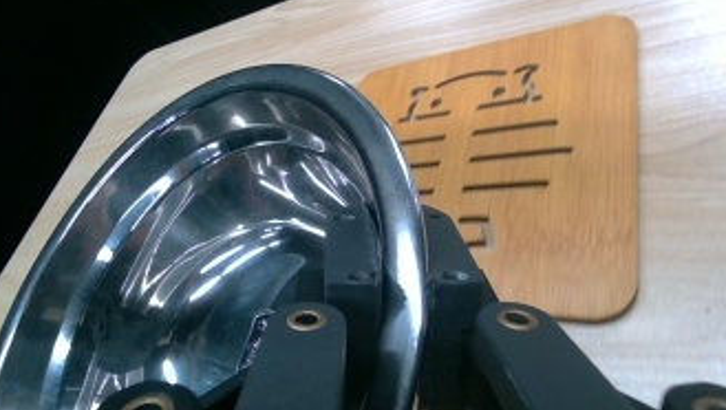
Operator: please estimate depth for the trivet at pixel <543, 150>
Use metres.
Robot: 0.197m
Operator: please estimate depth for the bowl at pixel <199, 272>
Use metres.
Robot: 0.170m
Operator: please estimate depth for pixel <682, 131>
Use metres.
Robot: 0.177m
Operator: please estimate depth for pixel <193, 208>
Use metres.
Robot: 0.173m
Operator: please estimate depth for pixel <592, 168>
Use metres.
Robot: 0.182m
